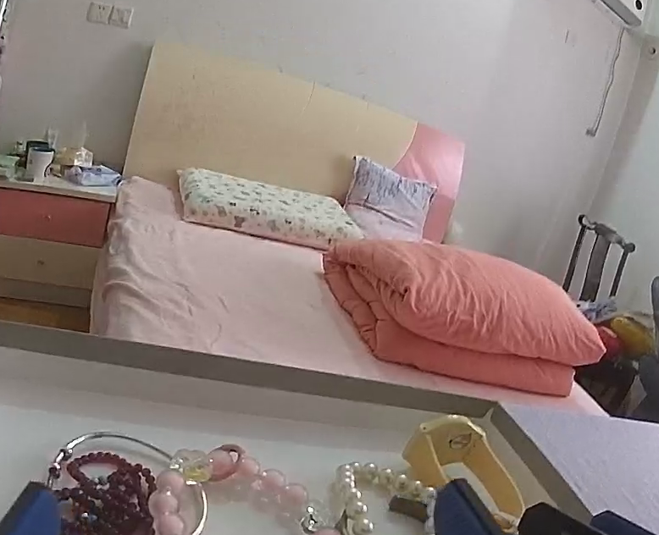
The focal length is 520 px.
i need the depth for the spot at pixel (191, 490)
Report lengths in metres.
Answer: ~0.202 m.
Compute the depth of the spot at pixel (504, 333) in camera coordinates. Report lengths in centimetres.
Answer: ~120.6 cm.
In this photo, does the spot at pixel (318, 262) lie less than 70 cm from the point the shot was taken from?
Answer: No.
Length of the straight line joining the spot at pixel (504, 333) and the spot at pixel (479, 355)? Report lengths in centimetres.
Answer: ~8.1 cm.
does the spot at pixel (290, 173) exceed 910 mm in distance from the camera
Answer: Yes.
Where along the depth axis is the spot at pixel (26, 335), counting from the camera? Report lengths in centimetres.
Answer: ~22.8 cm.
